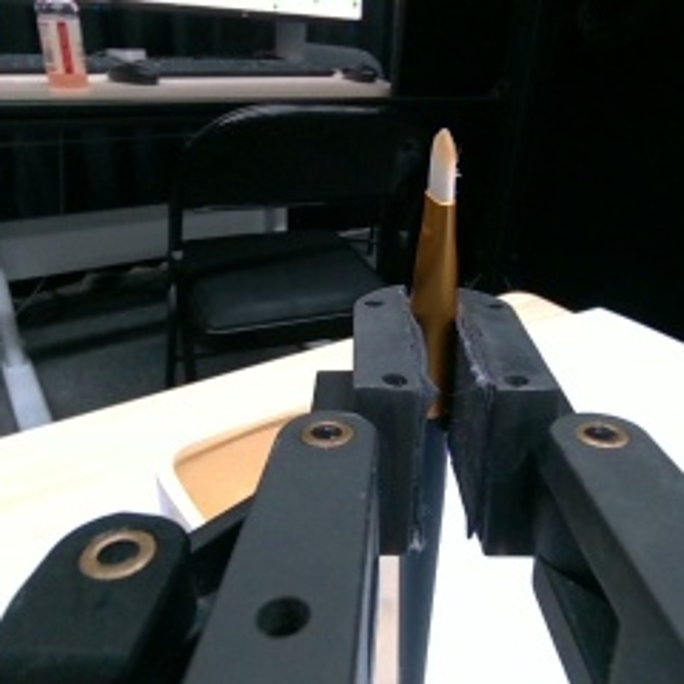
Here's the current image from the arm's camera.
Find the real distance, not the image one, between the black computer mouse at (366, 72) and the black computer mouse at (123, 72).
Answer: approximately 52.9 cm
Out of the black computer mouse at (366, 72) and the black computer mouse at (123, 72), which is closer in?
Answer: the black computer mouse at (123, 72)
